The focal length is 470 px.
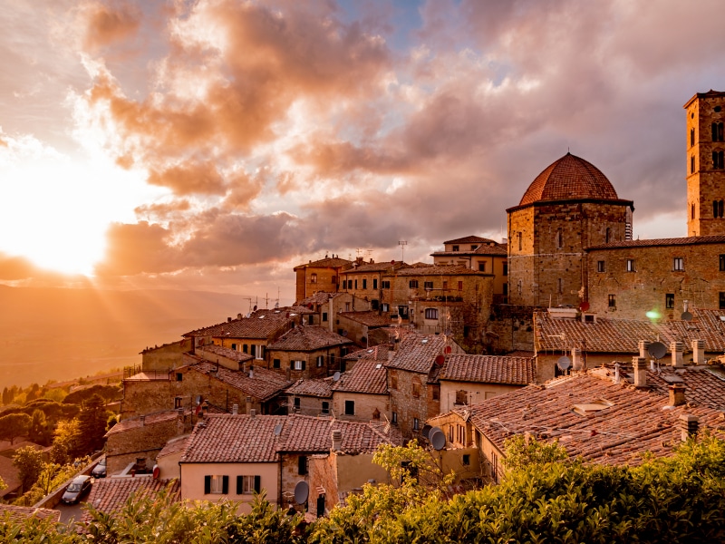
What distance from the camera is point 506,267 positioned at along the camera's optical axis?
61.2 m

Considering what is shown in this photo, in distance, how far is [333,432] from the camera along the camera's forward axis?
1938 centimetres

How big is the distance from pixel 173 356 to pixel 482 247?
41057mm

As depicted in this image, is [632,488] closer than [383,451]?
Yes

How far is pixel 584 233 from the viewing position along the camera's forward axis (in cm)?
4519

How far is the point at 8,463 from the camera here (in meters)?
52.2

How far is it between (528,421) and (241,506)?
1354 centimetres

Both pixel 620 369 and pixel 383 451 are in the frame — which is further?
pixel 620 369

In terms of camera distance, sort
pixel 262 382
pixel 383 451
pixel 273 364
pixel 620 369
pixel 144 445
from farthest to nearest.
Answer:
1. pixel 273 364
2. pixel 262 382
3. pixel 144 445
4. pixel 620 369
5. pixel 383 451

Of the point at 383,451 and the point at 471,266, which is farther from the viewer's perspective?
the point at 471,266

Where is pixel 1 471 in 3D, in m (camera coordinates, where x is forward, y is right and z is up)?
(49.81, -38.19, -21.03)

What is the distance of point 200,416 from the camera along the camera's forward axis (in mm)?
28859

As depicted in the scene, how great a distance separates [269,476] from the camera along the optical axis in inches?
857

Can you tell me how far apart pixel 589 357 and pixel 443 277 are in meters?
28.1

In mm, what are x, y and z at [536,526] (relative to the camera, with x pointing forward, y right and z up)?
(6680, 2461, -3605)

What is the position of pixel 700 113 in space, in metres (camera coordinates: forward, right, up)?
(48.59, 34.92, 16.31)

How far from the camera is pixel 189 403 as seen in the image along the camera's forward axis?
33000 mm

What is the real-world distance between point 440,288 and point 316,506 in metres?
35.2

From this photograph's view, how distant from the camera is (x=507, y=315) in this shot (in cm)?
4878

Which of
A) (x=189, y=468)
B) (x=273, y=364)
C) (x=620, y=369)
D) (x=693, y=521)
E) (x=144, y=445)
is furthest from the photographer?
(x=273, y=364)

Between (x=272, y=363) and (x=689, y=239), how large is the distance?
36.7 metres

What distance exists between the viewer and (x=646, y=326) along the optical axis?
25.2m

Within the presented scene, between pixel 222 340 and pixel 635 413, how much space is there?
40.1 meters
